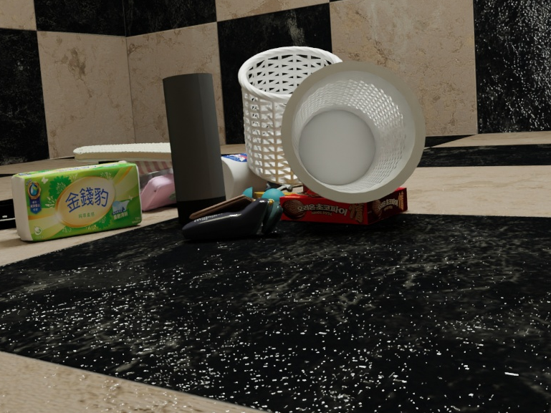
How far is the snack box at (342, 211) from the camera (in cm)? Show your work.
Opposite edges: (283, 212), (407, 204)
True size: about 19.6 cm
Apparent size = sqrt((407 - 283)^2 + (212 - 204)^2) = 124 px
Focal length: about 660 px
Distance from the camera = focal length * true size / apparent size = 660 * 19.6 / 124 = 104.3 cm
